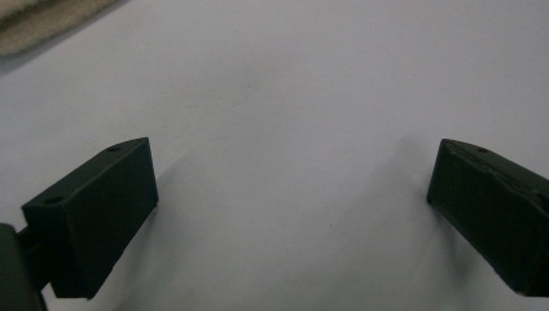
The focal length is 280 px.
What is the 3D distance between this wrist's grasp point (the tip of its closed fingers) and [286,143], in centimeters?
1.0

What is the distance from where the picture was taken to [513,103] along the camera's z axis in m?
0.116

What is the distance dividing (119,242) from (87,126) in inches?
2.50

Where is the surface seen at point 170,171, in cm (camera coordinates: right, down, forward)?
(-3.8, 0.6, 10.2)

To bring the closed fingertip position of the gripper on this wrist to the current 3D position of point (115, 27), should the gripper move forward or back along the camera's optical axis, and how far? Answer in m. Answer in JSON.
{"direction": "forward", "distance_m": 0.020}

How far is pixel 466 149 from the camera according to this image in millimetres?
75

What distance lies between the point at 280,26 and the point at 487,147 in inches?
3.99

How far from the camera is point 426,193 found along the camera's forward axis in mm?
99

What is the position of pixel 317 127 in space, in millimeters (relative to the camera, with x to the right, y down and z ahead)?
(17, -11, 110)

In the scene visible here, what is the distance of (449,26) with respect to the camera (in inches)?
5.26

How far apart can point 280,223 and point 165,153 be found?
0.164ft

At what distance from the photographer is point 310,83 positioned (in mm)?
119

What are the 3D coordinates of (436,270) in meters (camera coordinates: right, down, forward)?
(0.052, 0.036, 0.089)

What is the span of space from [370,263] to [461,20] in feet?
0.412

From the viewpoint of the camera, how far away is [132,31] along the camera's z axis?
0.130 metres

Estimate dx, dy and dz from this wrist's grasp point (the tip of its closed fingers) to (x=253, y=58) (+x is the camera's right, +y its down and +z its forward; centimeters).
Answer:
(-1.9, -4.5, 1.3)

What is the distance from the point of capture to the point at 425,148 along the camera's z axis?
10.7 centimetres

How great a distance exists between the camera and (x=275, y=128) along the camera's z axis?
0.110 meters

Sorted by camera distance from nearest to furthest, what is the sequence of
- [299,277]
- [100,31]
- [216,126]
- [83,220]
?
[83,220] < [299,277] < [216,126] < [100,31]

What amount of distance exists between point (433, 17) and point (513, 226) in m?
0.116

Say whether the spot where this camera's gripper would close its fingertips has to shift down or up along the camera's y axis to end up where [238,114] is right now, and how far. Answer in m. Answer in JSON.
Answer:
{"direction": "up", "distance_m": 0.018}

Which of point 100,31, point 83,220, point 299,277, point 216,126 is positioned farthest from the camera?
point 100,31

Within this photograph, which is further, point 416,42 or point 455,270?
point 416,42

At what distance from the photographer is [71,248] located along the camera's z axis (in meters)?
0.055

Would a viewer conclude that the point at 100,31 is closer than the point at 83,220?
No

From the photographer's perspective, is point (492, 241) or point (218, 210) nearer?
point (492, 241)
